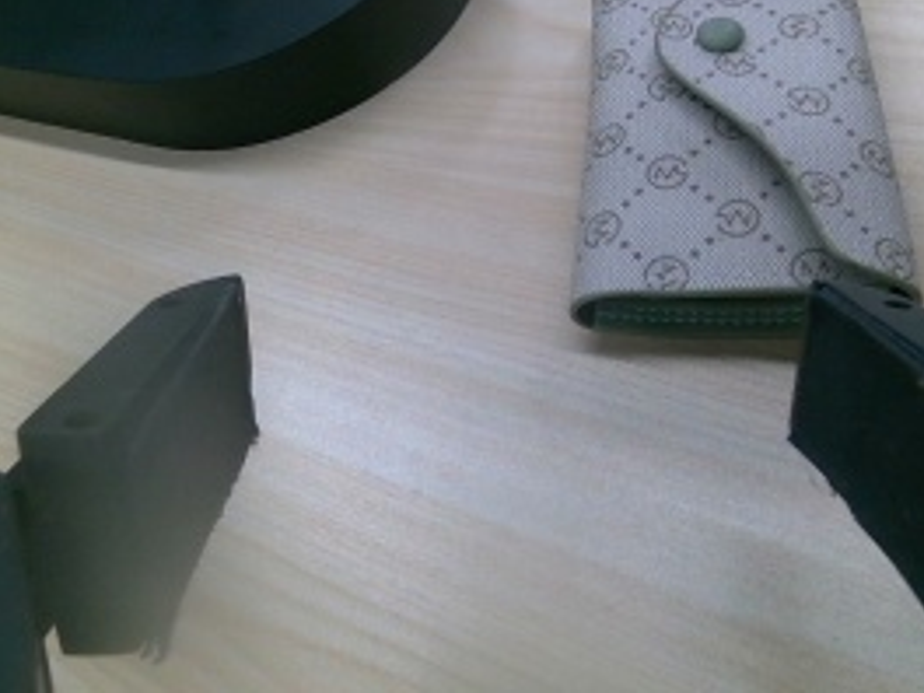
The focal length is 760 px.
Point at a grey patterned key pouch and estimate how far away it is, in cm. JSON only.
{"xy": [740, 204], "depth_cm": 15.3}
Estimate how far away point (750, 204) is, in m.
0.152
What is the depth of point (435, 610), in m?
0.145
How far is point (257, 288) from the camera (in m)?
0.200
